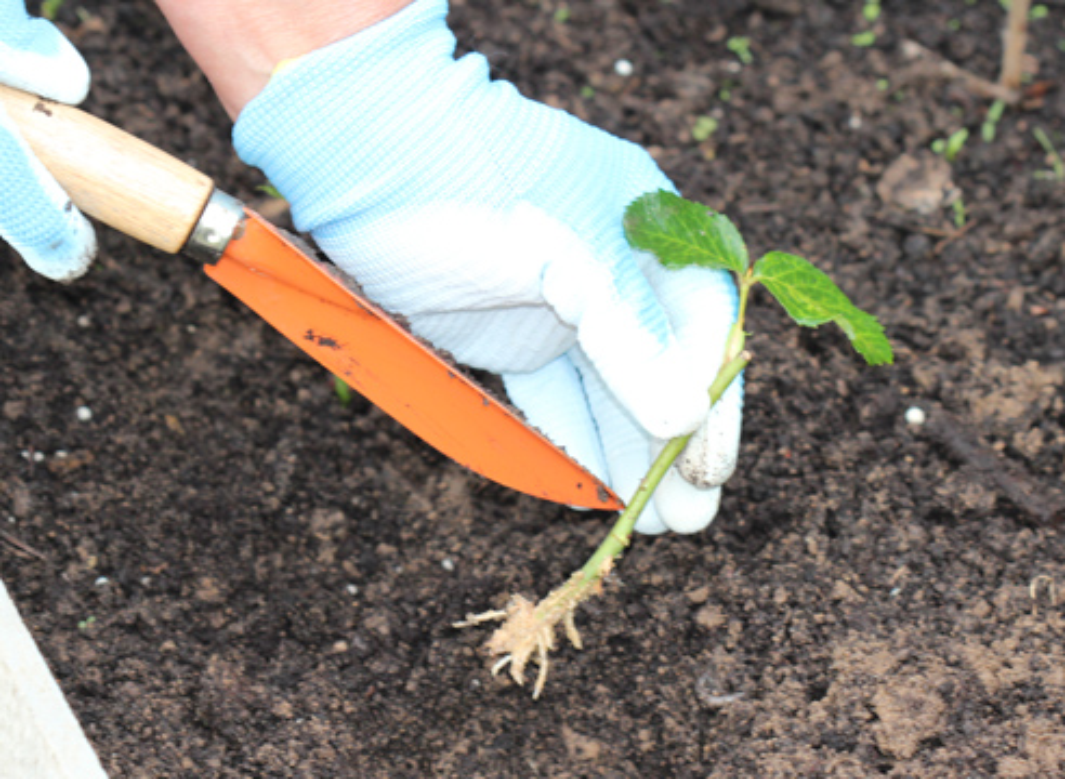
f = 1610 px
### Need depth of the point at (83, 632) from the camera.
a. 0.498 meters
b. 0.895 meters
a. 0.498 meters

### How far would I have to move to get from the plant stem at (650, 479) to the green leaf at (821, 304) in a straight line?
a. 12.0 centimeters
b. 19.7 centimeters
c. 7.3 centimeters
c. 7.3 centimeters

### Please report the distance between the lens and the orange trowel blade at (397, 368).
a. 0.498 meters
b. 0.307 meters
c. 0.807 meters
a. 0.498 meters

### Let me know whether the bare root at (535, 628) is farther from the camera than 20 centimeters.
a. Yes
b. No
a. Yes

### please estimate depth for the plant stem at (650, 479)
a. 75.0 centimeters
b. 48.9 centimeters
b. 48.9 centimeters

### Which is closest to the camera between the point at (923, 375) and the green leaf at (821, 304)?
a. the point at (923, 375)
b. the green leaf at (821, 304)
b. the green leaf at (821, 304)

